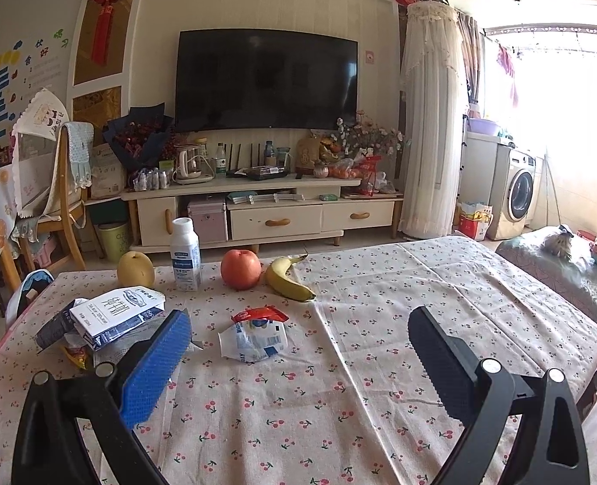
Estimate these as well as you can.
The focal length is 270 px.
> Guess how far the spot at pixel (112,259) is from the lens. [feet] Number only.
4.7
> What's the z-distance of the spot at pixel (412,194) from the camera? [feet] Number only.
5.6
> What's the distance from my viewpoint to the spot at pixel (229,350)? [feet] Number only.
1.1
> Can you tell how far the spot at pixel (147,214) is from the camera? [feet] Number only.
4.4
> Could you estimate how far the spot at pixel (373,189) is from the camera? [feet] Number only.
5.6
> please estimate depth for the spot at pixel (233,20)
[feet] Number only.
4.2
> How far does the spot at pixel (441,200) lie from the point of view of this shot? [feet] Number only.
5.4
